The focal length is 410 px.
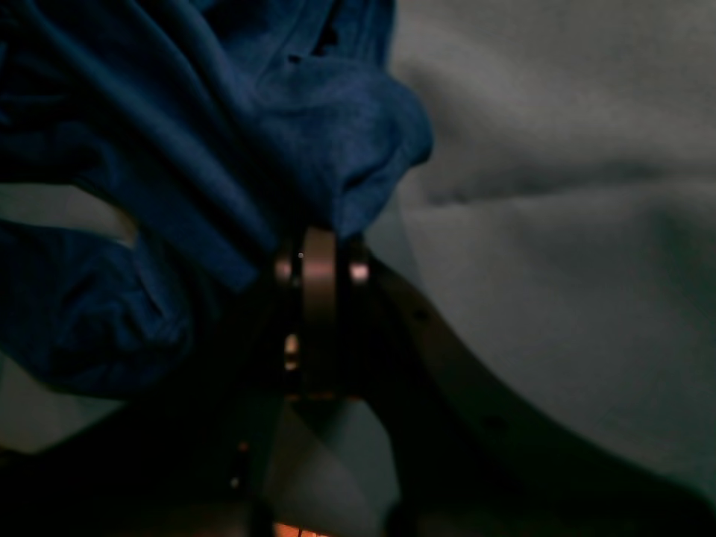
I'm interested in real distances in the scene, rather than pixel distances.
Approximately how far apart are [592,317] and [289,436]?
0.497 feet

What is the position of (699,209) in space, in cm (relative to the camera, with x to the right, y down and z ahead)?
(13.4, -2.3, 16.9)

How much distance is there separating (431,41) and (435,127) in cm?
4.9

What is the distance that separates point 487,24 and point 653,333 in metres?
0.162

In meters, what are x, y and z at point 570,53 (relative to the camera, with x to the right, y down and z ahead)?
(0.097, -0.099, 0.193)

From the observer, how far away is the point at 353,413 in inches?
8.02

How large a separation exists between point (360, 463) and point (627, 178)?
17.5cm

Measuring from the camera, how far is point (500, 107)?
0.661 ft

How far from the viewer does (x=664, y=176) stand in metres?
0.174

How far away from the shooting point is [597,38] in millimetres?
190

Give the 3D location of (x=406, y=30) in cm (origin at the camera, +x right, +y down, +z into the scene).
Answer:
(2.6, -12.9, 22.4)

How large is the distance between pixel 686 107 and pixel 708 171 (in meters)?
0.029

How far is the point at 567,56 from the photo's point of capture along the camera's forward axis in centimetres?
19.4

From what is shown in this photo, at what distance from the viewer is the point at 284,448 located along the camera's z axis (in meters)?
0.209

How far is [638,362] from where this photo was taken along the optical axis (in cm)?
16.8

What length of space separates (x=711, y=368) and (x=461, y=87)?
0.524 feet

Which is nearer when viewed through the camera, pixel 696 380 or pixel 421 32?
pixel 696 380

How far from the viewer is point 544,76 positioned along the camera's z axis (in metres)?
0.196

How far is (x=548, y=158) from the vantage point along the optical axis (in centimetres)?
19.0
